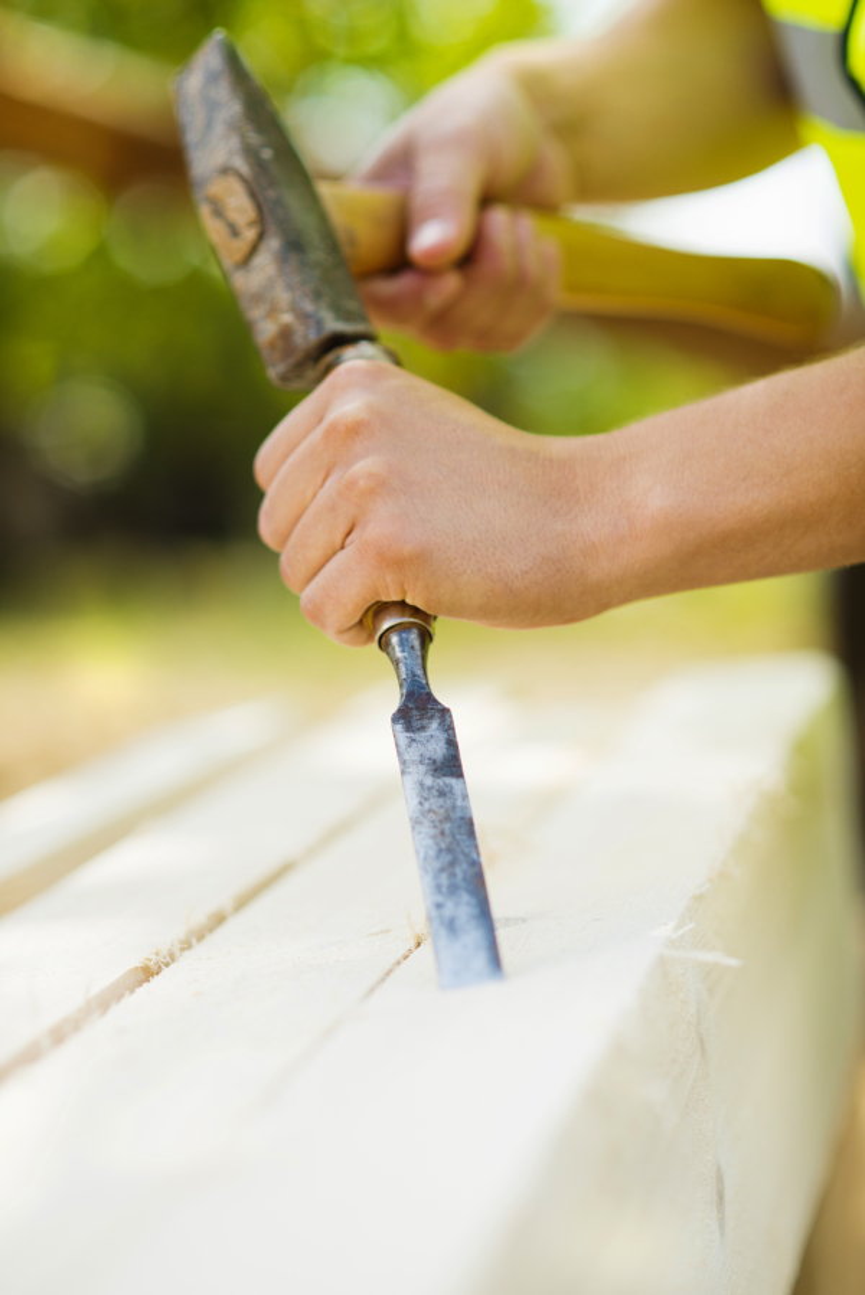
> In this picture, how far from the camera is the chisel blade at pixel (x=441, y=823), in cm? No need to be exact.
40 cm.
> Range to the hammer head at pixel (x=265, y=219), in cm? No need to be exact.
52 cm.
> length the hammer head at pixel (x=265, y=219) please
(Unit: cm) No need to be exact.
14 cm.
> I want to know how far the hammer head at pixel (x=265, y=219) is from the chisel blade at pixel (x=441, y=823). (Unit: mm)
261 mm.
